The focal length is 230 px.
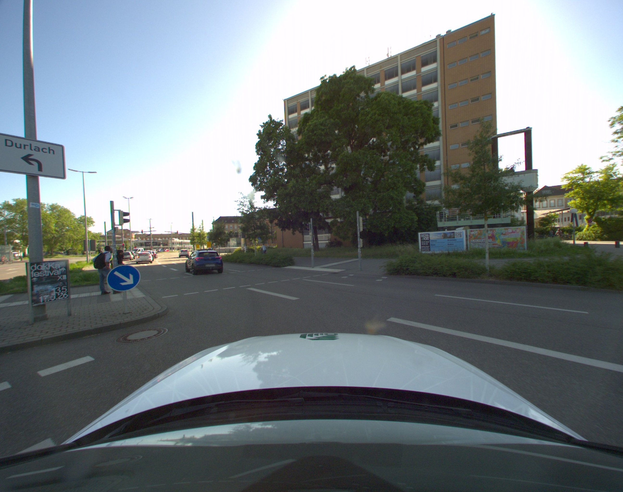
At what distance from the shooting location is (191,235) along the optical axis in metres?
50.6

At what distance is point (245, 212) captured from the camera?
22.2 m

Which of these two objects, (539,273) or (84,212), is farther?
(84,212)

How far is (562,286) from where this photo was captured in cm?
739

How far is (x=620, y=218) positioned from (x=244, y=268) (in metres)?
44.1

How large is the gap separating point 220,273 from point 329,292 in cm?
964

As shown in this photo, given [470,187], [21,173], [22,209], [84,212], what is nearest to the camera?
[21,173]

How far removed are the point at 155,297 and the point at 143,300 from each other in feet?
1.25

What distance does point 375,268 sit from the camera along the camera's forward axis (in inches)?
558

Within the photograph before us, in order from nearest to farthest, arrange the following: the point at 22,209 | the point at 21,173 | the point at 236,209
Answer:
the point at 21,173
the point at 236,209
the point at 22,209

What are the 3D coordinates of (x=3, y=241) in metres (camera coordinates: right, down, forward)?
(-96.25, -1.00, 71.75)

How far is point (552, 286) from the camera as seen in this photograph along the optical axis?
24.7ft

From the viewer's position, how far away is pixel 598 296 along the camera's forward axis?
6.24 meters

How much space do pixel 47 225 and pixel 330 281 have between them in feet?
369

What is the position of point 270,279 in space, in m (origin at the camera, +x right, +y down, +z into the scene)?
(-2.26, 1.72, 11.55)

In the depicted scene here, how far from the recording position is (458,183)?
400 inches

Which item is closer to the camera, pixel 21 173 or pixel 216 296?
pixel 21 173

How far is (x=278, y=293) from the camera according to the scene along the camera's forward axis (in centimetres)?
795

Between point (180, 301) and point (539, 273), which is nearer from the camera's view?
point (180, 301)

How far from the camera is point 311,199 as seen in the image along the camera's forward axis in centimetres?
2202

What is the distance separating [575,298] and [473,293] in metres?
2.22

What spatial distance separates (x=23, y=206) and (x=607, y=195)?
465 feet

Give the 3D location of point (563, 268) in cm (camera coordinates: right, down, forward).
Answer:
(812, 78, 765)
